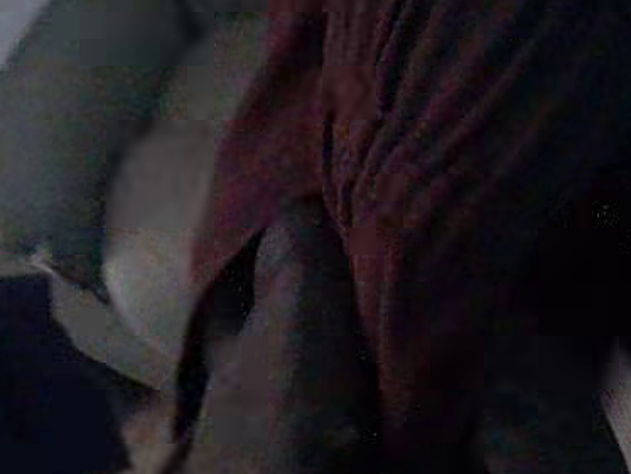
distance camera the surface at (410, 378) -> 6.0 centimetres
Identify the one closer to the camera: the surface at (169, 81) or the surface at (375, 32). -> The surface at (375, 32)
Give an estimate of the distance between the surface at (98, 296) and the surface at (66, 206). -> 10.4 centimetres
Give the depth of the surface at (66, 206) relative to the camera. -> 72.4 centimetres
